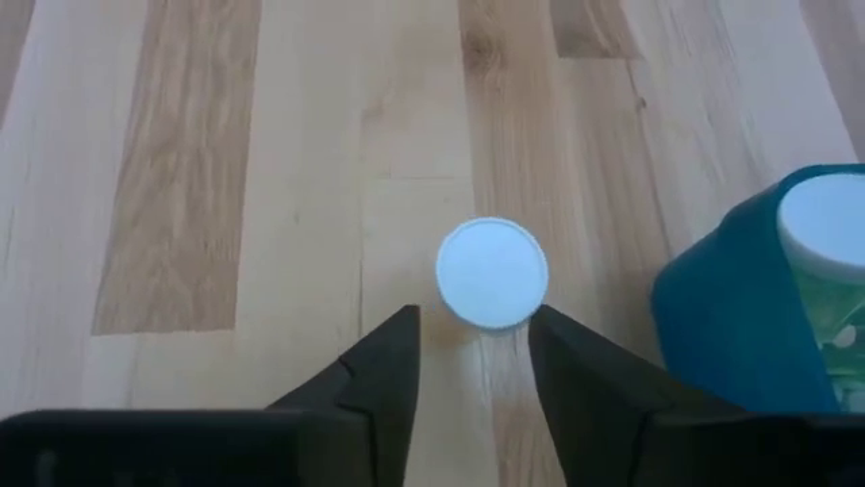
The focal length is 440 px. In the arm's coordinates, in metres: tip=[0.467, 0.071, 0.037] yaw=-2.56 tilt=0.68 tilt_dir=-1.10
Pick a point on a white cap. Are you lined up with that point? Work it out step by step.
White cap: at (821, 211)
Spot straight below the gripper: (453, 342)
Error right in the image ~ 0.078 m
Error up in the image ~ 0.024 m
Image right, in the arm's axes = (cos(yaw), sin(yaw)) = (cos(-2.56), sin(-2.56)) = (-0.836, -0.549)
Image up, in the arm's axes = (-sin(yaw), cos(yaw)) = (0.549, -0.836)
Move = error right * image right + error up * image up = 0.078 * (-0.836, -0.549) + 0.024 * (0.549, -0.836) = (-0.052, -0.063) m
New position = tip + move = (0.467, 0.071) + (-0.052, -0.063) = (0.415, 0.008) m
Length of the move = sqrt((-0.052)**2 + (-0.063)**2) = 0.082 m
Lined up (within 0.02 m)? 0.082 >= 0.02, so no
